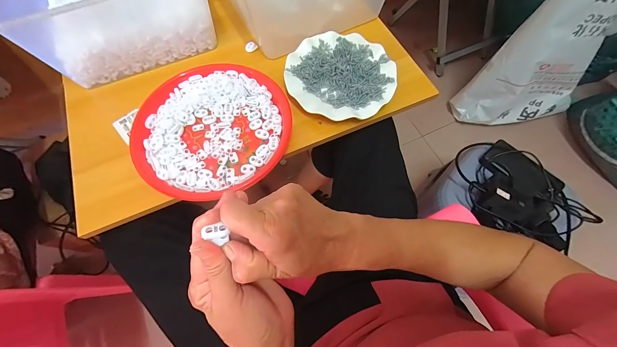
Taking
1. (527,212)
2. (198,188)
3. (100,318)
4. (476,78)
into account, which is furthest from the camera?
(476,78)

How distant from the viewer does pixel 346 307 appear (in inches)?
18.32

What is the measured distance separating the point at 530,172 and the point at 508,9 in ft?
2.30

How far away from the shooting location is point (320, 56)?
0.47 meters

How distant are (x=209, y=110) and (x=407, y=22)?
989mm

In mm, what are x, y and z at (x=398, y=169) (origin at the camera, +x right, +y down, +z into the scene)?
(157, -8, 469)

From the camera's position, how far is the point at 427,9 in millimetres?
960

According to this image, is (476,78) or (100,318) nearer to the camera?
(100,318)

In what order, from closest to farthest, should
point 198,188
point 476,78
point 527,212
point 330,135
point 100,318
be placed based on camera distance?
point 198,188 < point 330,135 < point 527,212 < point 100,318 < point 476,78

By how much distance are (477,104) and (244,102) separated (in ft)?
2.62

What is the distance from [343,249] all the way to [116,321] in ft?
2.85

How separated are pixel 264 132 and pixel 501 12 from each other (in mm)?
1034

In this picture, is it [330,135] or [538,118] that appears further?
[538,118]

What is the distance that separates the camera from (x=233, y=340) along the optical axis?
215mm

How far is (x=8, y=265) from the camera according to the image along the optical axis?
475mm

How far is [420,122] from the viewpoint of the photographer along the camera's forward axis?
96.1 cm

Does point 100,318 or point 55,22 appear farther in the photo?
point 100,318

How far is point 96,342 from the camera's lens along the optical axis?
74.5cm

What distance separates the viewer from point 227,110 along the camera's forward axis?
0.44 m

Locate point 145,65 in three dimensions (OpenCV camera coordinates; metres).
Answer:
(-0.288, -0.191, 0.476)

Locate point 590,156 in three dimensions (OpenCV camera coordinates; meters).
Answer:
(0.887, -0.053, 0.848)

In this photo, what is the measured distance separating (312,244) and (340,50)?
1.243ft

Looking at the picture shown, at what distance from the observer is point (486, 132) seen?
943 millimetres
